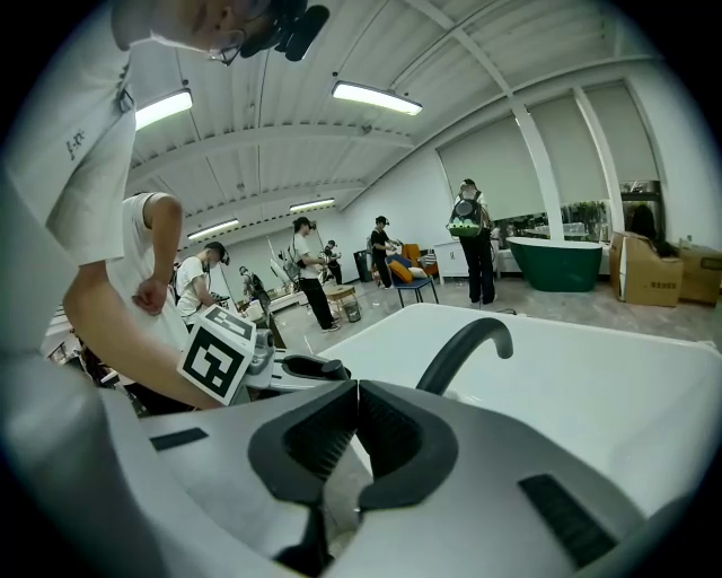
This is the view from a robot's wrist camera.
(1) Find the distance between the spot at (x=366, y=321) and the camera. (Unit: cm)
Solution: 252.6 centimetres.
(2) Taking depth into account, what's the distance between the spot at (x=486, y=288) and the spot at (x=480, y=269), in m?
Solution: 0.247 metres.
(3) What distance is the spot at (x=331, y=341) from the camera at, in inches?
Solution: 87.2 inches.
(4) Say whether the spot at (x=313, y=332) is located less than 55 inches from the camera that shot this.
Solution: No.
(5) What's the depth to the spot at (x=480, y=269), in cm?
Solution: 180.3 centimetres.
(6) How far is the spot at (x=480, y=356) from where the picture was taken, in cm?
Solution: 67.5 centimetres.
